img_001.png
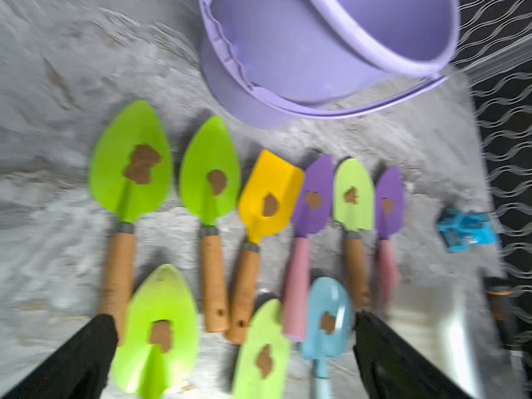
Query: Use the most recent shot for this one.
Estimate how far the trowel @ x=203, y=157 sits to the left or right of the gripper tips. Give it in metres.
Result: left 0.038
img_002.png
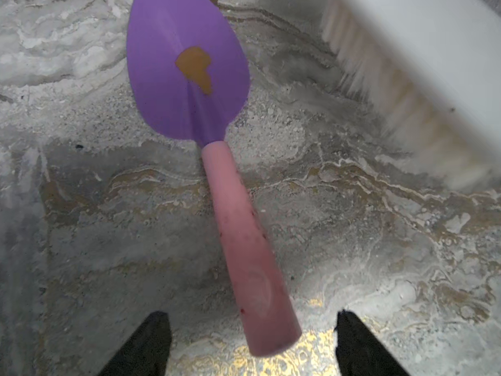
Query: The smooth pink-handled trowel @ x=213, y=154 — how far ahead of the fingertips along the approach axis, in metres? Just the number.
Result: 0.081
